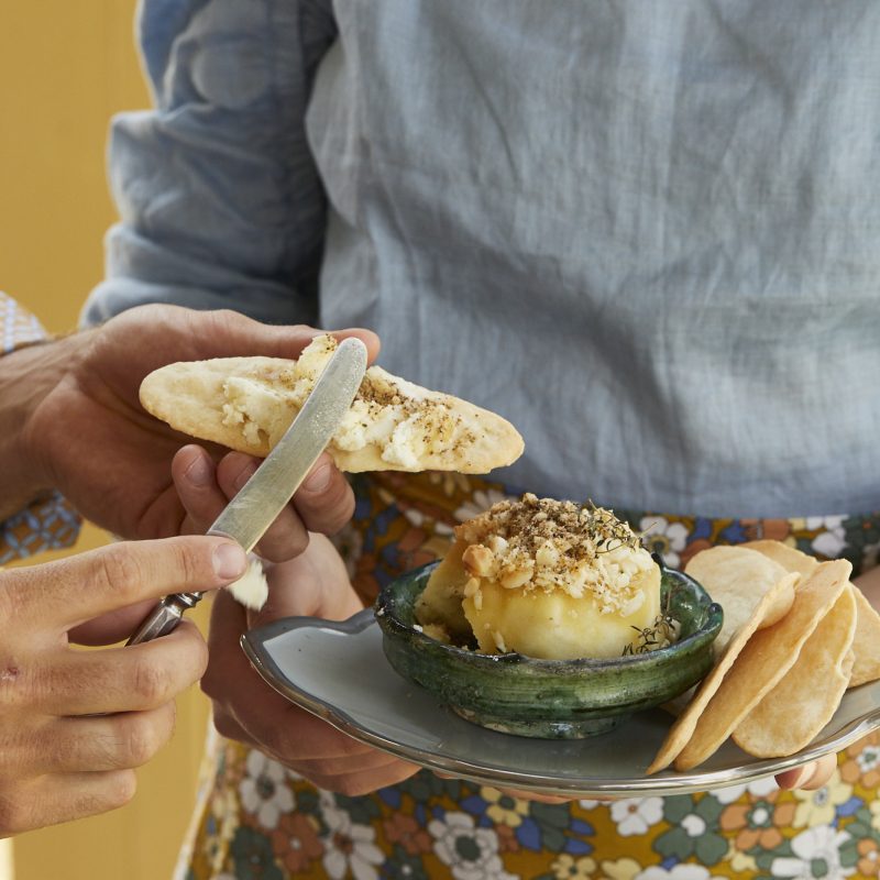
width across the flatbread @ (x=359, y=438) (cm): 5
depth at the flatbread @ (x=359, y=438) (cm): 71
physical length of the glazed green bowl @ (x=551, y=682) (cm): 12
